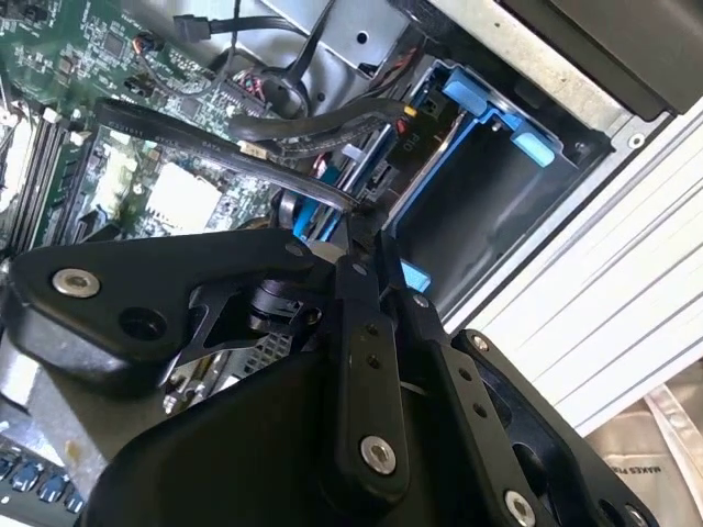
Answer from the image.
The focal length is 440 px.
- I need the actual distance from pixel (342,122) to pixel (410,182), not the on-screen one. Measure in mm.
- About 43 mm apart.
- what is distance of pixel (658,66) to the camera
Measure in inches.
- I'd say 5.2 in.
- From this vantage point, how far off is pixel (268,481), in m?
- 0.060 m from the camera.
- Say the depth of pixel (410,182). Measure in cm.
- Estimated at 17.6 cm.
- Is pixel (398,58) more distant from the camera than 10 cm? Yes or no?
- Yes.
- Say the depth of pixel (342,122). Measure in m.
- Its depth is about 0.147 m.
